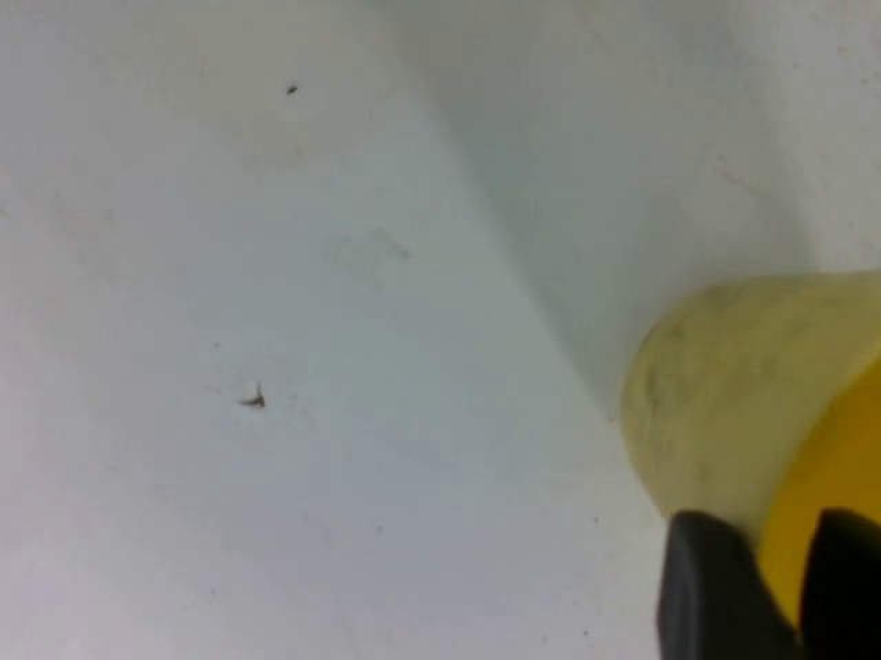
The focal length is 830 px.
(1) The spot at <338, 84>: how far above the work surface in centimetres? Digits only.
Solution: 0.0
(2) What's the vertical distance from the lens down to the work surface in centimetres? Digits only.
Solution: 21.2
